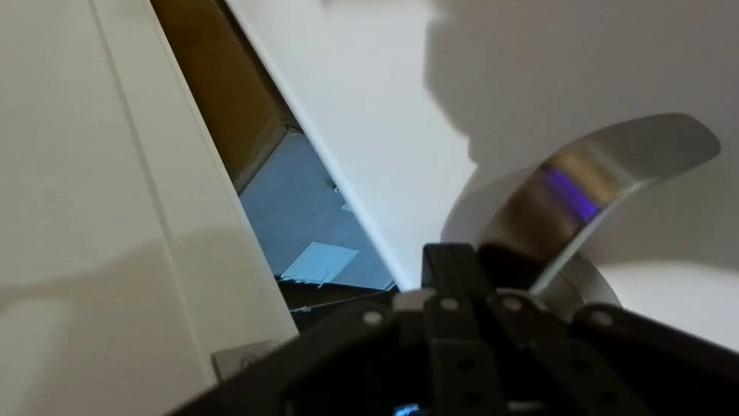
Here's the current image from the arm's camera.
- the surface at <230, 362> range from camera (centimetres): 23.8
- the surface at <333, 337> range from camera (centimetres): 11.2
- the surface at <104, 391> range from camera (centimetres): 20.2
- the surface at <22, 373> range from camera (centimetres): 19.4
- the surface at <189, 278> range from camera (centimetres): 25.9
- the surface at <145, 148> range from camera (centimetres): 30.9
